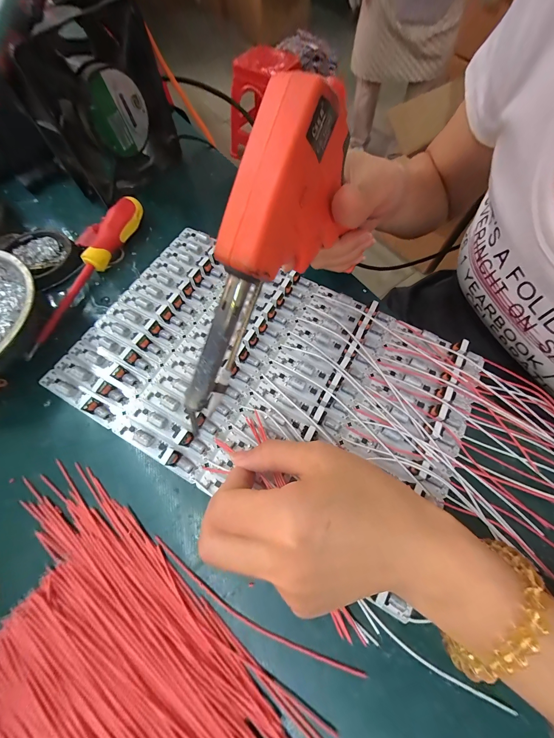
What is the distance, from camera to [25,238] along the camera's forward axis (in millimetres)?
268

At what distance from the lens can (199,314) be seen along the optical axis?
235 millimetres

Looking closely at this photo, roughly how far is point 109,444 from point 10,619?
0.334 ft

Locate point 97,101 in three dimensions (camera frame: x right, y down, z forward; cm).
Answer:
(-15.5, -23.2, 23.3)

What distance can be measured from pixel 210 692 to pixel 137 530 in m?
0.092

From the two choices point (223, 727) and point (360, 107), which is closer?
point (223, 727)

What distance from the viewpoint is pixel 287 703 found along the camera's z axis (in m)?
0.143

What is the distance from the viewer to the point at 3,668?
143 millimetres

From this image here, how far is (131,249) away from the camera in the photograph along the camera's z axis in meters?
0.269

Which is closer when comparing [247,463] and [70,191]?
[247,463]

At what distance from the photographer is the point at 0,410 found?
206 millimetres

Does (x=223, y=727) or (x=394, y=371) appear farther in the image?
(x=394, y=371)

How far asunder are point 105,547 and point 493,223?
378 millimetres

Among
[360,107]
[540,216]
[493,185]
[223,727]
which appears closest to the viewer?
[223,727]

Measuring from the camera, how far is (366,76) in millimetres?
1030

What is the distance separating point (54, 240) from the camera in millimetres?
268

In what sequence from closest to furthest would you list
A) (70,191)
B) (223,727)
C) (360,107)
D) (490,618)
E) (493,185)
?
(490,618), (223,727), (493,185), (70,191), (360,107)

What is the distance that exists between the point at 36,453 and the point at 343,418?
0.734 feet

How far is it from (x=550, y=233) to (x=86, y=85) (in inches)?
14.73

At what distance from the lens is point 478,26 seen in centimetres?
104.3

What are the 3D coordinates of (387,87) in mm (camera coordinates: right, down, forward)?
(434, -1107, 1054)

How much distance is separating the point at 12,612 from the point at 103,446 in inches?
3.81

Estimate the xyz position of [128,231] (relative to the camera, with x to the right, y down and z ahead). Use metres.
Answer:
(-0.143, -0.133, 0.260)
